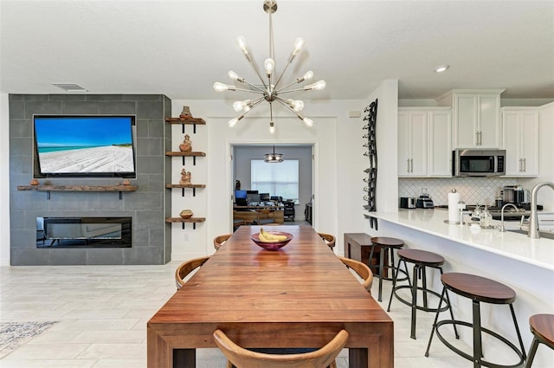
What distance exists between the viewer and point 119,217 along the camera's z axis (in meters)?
3.86

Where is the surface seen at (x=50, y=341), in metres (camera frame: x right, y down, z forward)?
(-1.85, 1.29, 2.00)

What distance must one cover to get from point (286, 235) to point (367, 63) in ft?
7.36

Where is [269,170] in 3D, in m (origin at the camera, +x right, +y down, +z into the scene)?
(-0.28, -0.53, 9.37)

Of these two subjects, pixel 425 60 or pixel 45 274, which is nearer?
pixel 425 60

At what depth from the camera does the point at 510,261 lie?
1.60 m

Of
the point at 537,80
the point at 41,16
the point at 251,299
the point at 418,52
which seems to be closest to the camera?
the point at 251,299

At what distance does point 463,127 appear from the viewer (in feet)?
11.8

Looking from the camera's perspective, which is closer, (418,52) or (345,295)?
(345,295)

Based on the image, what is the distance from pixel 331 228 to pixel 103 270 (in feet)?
11.9

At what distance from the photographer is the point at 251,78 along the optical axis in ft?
10.6

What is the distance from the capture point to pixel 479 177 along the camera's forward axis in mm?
3842

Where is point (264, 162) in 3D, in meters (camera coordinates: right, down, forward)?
(-0.48, -0.82, 9.31)

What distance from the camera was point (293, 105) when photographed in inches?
80.0

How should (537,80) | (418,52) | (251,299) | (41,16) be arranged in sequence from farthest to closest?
(537,80) > (418,52) > (41,16) > (251,299)

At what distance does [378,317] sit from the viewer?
88 centimetres

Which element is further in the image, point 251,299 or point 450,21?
point 450,21

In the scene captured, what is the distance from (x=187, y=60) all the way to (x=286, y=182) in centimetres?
686

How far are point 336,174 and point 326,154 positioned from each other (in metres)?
0.39

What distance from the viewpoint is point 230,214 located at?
167 inches

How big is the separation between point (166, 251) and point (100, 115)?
2.38 metres

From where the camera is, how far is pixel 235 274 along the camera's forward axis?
1309 mm

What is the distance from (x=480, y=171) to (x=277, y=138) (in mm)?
3112
